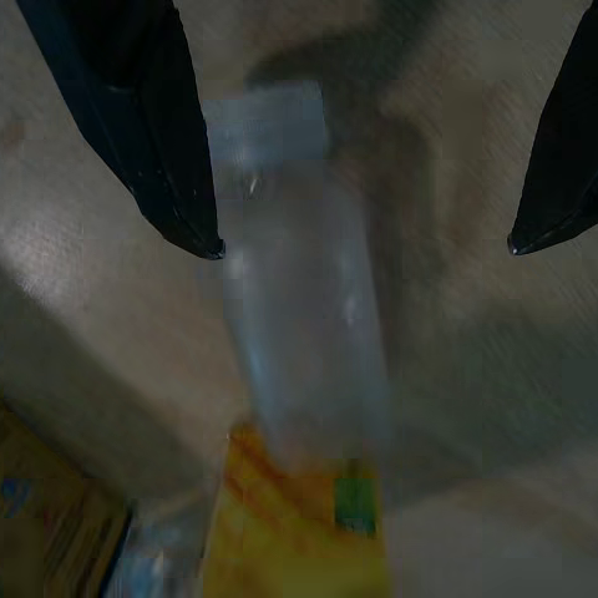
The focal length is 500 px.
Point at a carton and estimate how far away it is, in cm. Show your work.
Pixel: (293, 528)
Opposite edges: (214, 510), (380, 510)
Apparent size = 380 - 214 = 166 px
True size ~ 6.4 cm
Depth = focal length * true size / apparent size = 500 * 6.4 / 166 = 19.3 cm
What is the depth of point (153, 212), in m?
0.087
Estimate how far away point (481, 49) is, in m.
0.155
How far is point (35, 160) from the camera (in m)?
0.169
